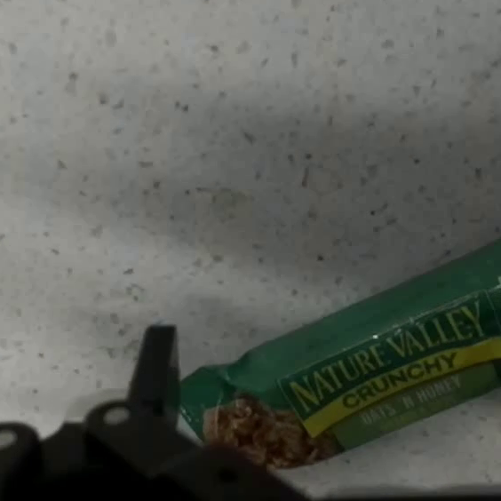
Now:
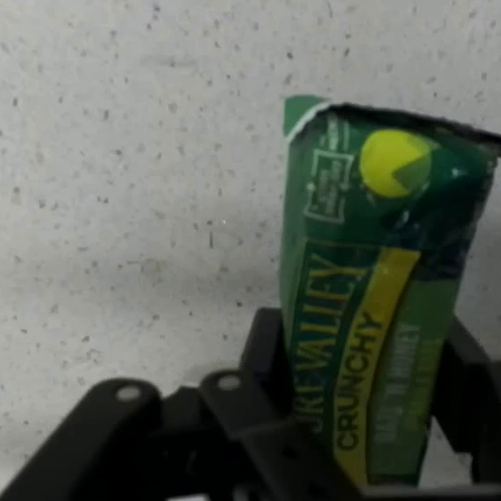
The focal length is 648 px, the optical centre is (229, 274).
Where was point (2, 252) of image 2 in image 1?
[42, 152]
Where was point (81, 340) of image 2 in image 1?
[122, 272]
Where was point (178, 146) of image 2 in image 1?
[291, 52]
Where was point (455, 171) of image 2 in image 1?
moved
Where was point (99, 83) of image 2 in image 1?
out of view
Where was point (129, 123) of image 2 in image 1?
[235, 10]
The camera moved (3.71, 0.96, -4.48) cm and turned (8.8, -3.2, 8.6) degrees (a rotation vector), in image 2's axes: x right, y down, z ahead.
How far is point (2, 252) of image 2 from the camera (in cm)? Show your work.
In image 1: (42, 152)
Lens distortion: small
With the camera's turn undone = (42, 152) rotated by (-8.8, 3.2, -8.6) degrees = (75, 279)
Shift in x = 75 − 2 = 73 px
Pixels from centre = 75 − 229 = -154 px
Depth = (focal length × move right − pixels from centre × move ahead) ÷ shift = (648 × 3.71 − (-154) × (-4.48)) ÷ 73 = (2404.08 − 689.92) ÷ 73 = 1714.16 ÷ 73 = 23.5 cm
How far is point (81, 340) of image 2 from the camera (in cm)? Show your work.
In image 1: (122, 272)
Lens distortion: small
With the camera's turn undone = (122, 272) rotated by (-8.8, 3.2, -8.6) degrees = (166, 385)
Shift in x = 166 − 81 = 85 px
Pixels from centre = 166 − 229 = -63 px
Depth = (focal length × move right − pixels from centre × move ahead) ÷ shift = (648 × 3.71 − (-63) × (-4.48)) ÷ 85 = (2404.08 − 282.24) ÷ 85 = 2121.84 ÷ 85 = 25.0 cm
